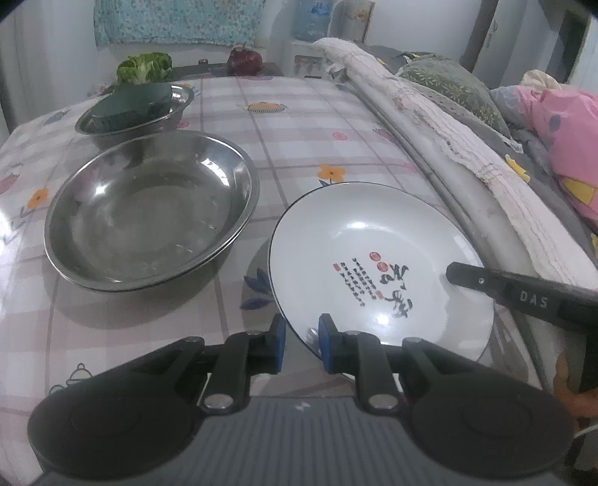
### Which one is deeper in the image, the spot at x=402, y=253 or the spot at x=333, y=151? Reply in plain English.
The spot at x=333, y=151 is more distant.

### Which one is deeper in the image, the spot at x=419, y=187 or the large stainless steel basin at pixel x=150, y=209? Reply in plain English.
The spot at x=419, y=187 is more distant.

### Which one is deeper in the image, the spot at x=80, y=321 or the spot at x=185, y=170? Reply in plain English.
The spot at x=185, y=170 is more distant.

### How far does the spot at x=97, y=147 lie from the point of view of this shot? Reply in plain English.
It's about 28.2 centimetres away.

